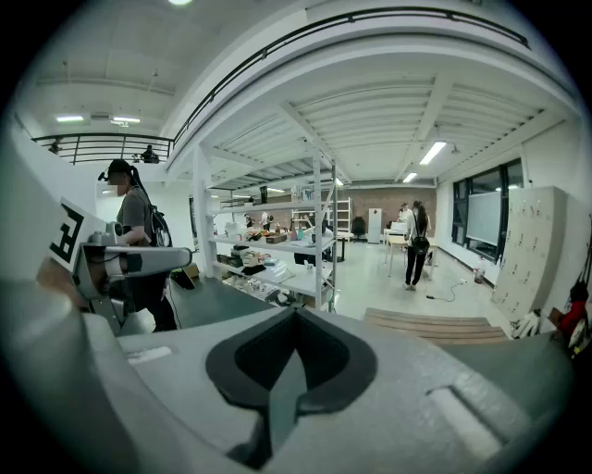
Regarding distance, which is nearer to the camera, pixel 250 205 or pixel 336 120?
pixel 250 205

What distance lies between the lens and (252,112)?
1.373 meters

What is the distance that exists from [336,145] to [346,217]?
11.662 feet

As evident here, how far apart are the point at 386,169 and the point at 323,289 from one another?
14.993ft

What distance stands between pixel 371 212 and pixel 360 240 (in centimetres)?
136.0

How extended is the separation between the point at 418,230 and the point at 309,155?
6.478 feet

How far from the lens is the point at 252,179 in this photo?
1.773 m

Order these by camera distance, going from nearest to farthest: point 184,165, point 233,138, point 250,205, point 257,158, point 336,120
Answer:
point 250,205
point 336,120
point 233,138
point 184,165
point 257,158

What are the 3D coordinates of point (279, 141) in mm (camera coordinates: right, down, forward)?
(-342, -2011, 2525)

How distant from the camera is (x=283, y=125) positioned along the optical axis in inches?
79.05

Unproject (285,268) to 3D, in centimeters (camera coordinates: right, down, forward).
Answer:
(-14.9, 40.3, 185.4)

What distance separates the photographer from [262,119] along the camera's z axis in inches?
70.84

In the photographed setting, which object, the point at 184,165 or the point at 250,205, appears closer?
the point at 250,205

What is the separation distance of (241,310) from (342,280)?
6.606 ft

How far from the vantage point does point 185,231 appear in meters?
4.601

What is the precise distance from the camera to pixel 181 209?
14.523 ft

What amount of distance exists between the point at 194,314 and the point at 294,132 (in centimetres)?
323.5

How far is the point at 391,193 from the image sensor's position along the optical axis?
4.810 metres

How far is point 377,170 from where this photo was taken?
411.3 cm

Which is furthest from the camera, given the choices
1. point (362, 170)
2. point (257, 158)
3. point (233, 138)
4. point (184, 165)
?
point (362, 170)

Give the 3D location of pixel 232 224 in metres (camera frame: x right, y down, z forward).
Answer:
(-1.076, -0.245, 2.233)

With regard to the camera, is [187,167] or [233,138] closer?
[233,138]

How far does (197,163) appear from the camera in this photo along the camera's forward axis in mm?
1847
